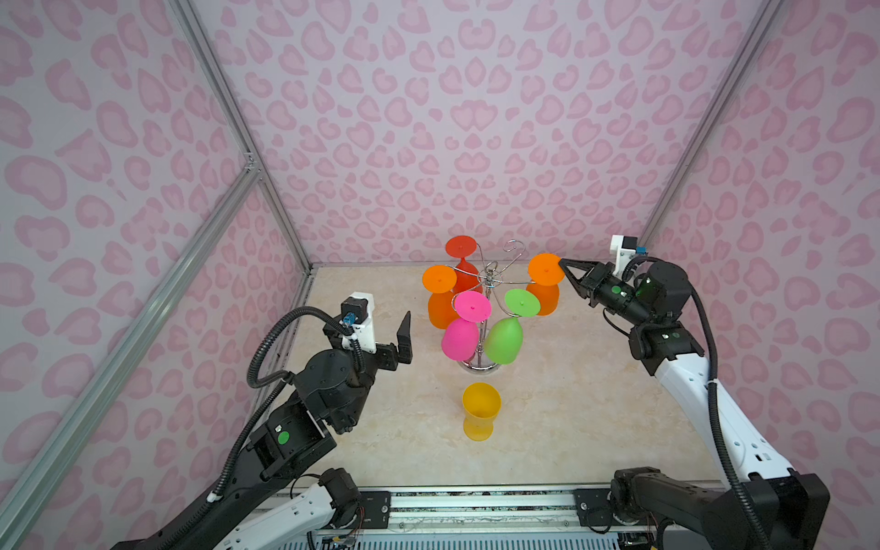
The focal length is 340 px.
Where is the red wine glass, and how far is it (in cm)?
(462, 247), 81.5 cm
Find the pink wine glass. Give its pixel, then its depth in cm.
(460, 340), 76.7 cm
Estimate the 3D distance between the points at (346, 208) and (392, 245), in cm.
19.9
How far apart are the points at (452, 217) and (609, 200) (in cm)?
49.6
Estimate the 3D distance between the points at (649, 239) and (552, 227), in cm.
33.6
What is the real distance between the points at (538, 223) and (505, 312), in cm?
56.7
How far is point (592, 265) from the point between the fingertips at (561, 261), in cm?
6.7
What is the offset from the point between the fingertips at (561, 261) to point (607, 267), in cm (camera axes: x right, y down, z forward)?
5.6, 1.9, -8.9
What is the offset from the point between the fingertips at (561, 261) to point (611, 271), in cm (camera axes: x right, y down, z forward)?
6.6, 2.4, -8.3
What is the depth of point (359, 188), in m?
1.034
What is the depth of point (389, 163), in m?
0.978
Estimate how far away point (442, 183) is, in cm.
103.2
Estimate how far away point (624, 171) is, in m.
0.997
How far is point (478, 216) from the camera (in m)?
1.118
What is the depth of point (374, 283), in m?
1.187
